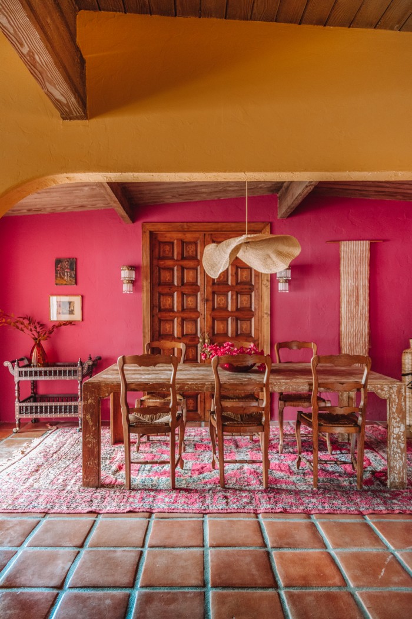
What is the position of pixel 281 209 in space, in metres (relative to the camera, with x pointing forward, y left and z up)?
(5.00, -0.96, 1.27)

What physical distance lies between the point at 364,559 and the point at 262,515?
70 centimetres

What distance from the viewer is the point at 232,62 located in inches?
87.5

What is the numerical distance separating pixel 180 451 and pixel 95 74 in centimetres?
289

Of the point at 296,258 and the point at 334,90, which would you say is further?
the point at 296,258

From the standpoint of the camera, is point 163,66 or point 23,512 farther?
point 23,512

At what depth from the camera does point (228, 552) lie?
7.49 feet

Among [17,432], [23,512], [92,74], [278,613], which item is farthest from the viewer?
[17,432]

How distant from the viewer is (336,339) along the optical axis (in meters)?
5.22

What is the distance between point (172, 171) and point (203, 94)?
1.57 feet

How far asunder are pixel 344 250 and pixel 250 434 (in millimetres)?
2688

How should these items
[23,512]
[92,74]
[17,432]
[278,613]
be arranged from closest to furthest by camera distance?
[278,613]
[92,74]
[23,512]
[17,432]

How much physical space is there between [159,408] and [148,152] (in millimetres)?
1908

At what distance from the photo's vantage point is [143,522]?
2629 millimetres

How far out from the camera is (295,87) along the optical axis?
7.31 feet

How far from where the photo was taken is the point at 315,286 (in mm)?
5234

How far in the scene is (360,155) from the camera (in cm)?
221

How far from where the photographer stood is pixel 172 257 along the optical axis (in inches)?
209

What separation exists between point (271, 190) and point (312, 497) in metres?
3.61

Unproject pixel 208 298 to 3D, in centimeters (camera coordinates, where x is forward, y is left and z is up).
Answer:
(528, -4, 15)

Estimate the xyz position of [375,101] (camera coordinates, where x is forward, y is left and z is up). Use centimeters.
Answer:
(223, -97, 118)

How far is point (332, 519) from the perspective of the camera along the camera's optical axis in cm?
266

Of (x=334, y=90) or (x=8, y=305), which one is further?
(x=8, y=305)
